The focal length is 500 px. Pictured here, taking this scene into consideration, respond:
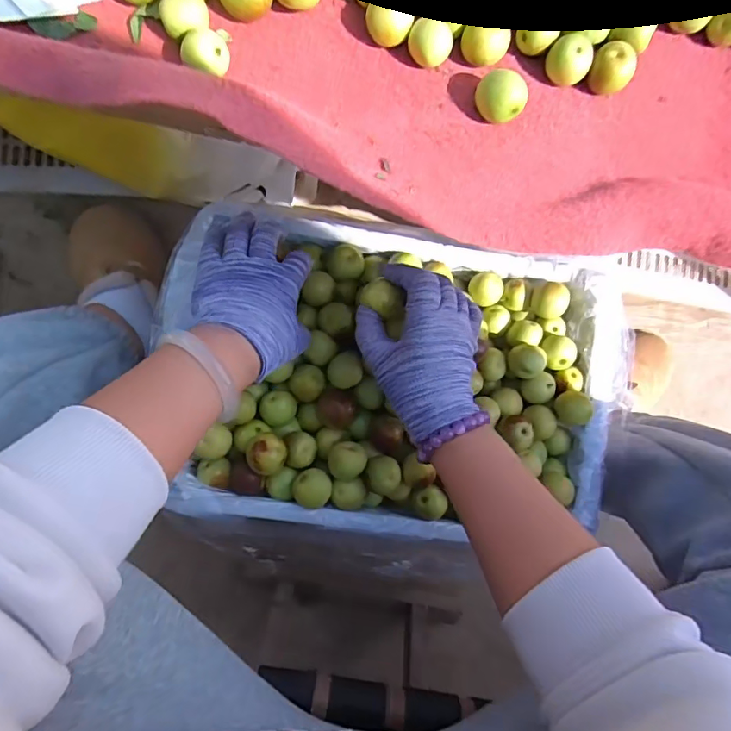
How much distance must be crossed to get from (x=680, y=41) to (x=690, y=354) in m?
0.494

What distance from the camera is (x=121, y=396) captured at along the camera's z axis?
297 mm

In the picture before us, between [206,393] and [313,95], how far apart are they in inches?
8.95

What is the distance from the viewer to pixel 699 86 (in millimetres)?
395

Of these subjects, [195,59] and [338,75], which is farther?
[338,75]

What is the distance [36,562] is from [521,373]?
0.401 metres

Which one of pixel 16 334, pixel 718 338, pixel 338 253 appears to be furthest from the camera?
pixel 718 338

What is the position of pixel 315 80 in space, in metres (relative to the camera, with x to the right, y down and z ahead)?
(-0.037, -0.208, 0.363)

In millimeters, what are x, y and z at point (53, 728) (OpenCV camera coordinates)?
(-164, 192, 263)

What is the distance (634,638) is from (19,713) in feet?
0.938

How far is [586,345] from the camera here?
506 mm

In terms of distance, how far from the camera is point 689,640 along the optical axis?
26.3 cm

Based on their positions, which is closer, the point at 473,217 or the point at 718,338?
the point at 473,217

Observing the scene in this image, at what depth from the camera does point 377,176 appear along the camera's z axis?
0.349 m

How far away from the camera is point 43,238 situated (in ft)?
2.268

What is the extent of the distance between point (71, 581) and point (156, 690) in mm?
135

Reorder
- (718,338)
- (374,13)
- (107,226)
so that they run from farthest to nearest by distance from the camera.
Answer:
(718,338), (107,226), (374,13)

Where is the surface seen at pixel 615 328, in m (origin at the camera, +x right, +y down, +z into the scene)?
(0.254, -0.037, 0.507)

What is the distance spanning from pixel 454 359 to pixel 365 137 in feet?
0.571

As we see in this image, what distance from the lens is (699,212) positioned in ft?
1.153

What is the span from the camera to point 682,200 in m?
0.350

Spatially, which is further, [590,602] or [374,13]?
[374,13]

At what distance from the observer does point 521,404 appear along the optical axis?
1.613 ft
